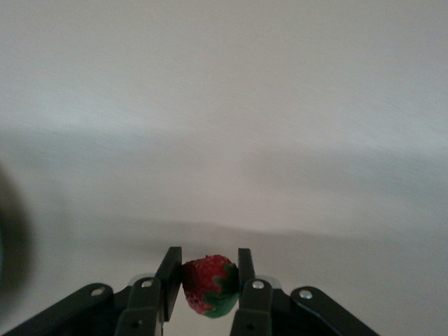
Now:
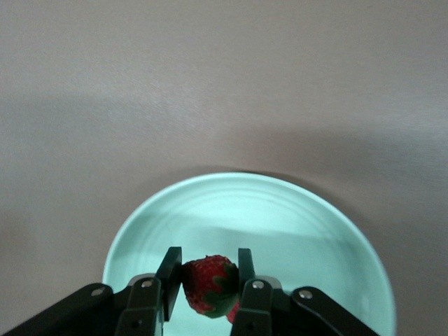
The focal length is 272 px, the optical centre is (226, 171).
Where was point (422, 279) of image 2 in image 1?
[48, 209]
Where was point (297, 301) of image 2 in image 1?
on the gripper
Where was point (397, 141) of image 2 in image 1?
[8, 93]
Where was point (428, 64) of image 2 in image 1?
[16, 29]
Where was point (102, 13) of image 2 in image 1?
out of view
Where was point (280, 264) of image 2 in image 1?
out of view
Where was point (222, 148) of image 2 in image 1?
out of view
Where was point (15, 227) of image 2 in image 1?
out of view
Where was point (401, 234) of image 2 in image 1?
[26, 171]
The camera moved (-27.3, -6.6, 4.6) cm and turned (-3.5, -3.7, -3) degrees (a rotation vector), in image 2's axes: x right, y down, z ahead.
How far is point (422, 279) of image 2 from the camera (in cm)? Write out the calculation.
In image 1: (48, 209)
Lens distortion: small
With the camera's turn undone = (48, 209) rotated by (3.5, 3.7, 3) degrees = (72, 183)
Parallax in x = 72 - 422 = -350 px
Pixels from centre = 72 - 226 = -154 px
Depth = (focal length × move right - pixels from centre × move ahead) / parallax = (272 × (-27.3) - (-154) × 4.6) / (-350) = (-7425.6 - (-708.4)) / (-350) = -6717.2 / (-350) = 19.2 cm
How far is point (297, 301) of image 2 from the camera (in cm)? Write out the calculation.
In image 1: it moves with the camera, so can't triangulate
Depth by eye ≈ 10.6 cm
